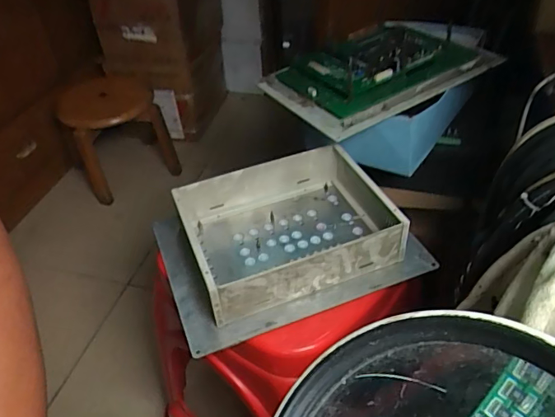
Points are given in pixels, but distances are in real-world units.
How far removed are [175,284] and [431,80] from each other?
43.1 cm

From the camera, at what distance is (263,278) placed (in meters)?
0.501

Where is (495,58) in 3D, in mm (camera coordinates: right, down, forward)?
(304, -210, 669)

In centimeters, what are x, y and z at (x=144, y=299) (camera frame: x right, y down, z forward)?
(-31.6, 21.6, 114.0)

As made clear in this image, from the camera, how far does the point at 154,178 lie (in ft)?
4.629

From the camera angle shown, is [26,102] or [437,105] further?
[26,102]

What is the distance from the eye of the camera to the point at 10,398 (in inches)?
11.00

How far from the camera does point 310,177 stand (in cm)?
67.2

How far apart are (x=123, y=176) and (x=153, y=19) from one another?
0.452m

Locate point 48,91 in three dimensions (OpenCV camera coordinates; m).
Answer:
(-0.623, -0.320, 1.307)

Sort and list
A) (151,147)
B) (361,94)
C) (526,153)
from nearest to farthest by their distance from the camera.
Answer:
(526,153)
(361,94)
(151,147)

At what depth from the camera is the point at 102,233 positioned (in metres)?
1.314

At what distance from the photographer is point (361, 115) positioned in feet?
2.044

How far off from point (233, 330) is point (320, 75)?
14.33 inches

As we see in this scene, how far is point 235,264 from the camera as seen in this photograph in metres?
0.597

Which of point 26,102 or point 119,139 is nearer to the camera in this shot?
point 26,102

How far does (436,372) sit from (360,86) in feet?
1.856

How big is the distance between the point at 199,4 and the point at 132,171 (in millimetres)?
548

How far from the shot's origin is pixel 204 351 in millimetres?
508

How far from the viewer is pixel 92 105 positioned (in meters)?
1.278

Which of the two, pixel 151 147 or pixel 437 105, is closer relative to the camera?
pixel 437 105

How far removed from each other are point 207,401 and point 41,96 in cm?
93.1

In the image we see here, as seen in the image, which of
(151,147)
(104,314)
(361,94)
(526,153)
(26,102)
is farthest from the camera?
(151,147)
